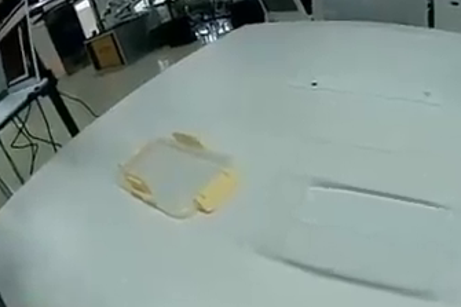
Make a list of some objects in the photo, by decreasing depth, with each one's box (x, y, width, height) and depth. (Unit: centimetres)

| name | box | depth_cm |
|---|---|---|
| wooden cabinet | [88, 32, 36, 38] | 446.5 |
| clear plastic container | [120, 132, 117, 87] | 38.7 |

